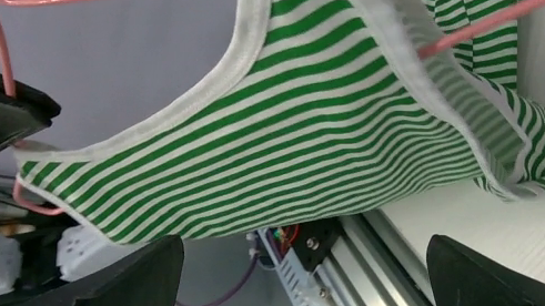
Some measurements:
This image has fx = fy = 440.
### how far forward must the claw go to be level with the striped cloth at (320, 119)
75 millimeters

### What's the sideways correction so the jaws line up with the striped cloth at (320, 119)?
right by 8 millimeters

